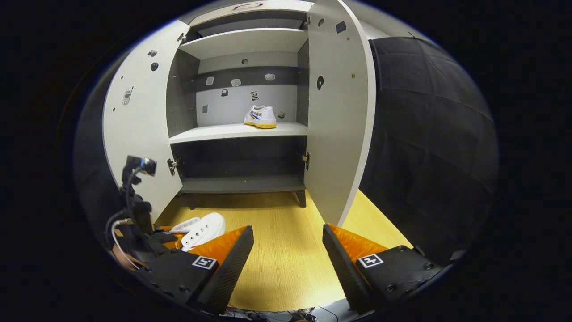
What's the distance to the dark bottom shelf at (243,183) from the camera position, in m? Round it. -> 0.49
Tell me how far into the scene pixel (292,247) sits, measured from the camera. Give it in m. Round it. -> 0.36
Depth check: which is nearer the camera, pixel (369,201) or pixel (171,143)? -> pixel (171,143)
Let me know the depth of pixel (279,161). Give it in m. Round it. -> 0.67
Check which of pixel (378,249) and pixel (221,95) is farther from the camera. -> pixel (221,95)
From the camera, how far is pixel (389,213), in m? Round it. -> 0.81
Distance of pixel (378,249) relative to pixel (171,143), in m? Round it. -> 0.57
